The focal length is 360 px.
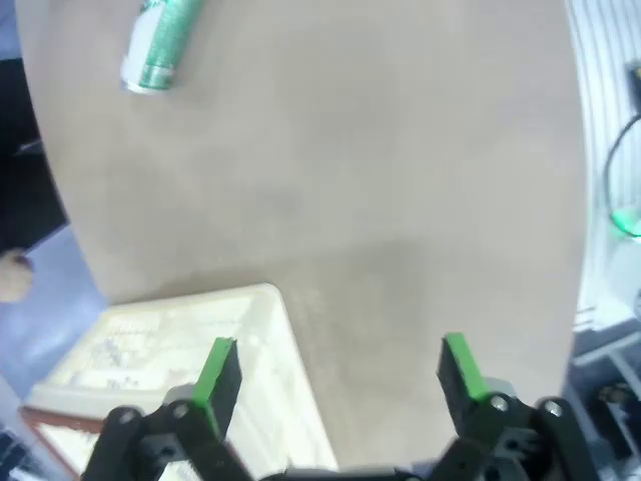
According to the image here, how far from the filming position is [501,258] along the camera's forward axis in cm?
35.5

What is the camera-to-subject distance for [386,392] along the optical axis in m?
0.443

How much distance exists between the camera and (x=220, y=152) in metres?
0.331

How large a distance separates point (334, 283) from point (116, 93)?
305 mm

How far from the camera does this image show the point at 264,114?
314 millimetres

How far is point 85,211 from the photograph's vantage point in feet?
1.211

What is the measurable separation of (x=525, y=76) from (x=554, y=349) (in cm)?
34.3

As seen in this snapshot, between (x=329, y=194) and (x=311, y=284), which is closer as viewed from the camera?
(x=329, y=194)

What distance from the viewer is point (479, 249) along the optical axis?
0.353 metres

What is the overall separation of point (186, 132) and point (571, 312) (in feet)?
1.604

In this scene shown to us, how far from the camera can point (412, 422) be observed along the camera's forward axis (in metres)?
0.467

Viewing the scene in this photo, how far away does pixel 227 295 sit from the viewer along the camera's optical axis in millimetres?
384

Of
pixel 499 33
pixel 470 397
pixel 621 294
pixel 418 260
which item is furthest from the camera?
pixel 621 294

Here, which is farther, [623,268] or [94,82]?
[623,268]

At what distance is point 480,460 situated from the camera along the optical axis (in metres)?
0.068

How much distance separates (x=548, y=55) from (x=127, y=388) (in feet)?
1.586

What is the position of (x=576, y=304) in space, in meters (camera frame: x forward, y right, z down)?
(0.372, 0.321, 0.072)

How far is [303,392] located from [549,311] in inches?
12.56

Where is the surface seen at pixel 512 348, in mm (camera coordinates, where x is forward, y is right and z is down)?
(403, 243, 128)

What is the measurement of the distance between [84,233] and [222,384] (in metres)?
0.378

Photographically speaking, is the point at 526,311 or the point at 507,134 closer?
the point at 507,134

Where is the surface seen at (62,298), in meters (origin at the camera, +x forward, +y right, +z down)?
(1.526, -1.318, 0.263)

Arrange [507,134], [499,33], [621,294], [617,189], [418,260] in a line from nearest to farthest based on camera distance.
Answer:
1. [499,33]
2. [507,134]
3. [418,260]
4. [617,189]
5. [621,294]
